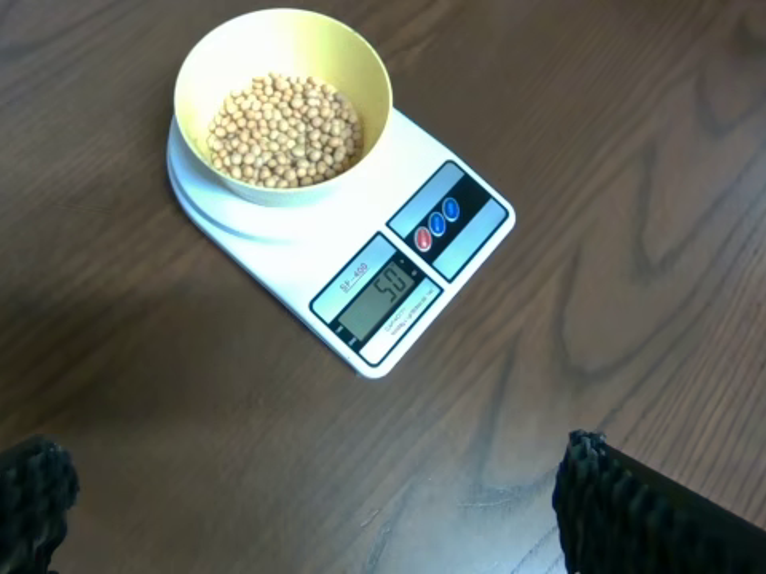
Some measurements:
Q1. Camera view: the pale yellow-green bowl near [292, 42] left or right of the gripper?
A1. Left

Q2. What is the depth gap between the gripper fingertips and the pale yellow-green bowl, along the approach direction only? Answer in cm. Spell it out.
A2. Twenty-eight centimetres

Q3. Gripper pointing at the white scale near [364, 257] with under 2 centimetres of offset from its axis? Reply YES or NO.
A3. NO

Q4. What left-right shift would put the TCP in line with the display? Answer in cm. Spell it out.
A4. Right: four centimetres

Q5. How far is the pale yellow-green bowl from the tool's pointing line, up or down, in the wrist camera image? Answer in cm. Spell it out.
A5. Up: seven centimetres

Q6. Is the gripper going to be short of the display even after moving 15 centimetres in the direction it points? Reply YES or NO.
A6. YES

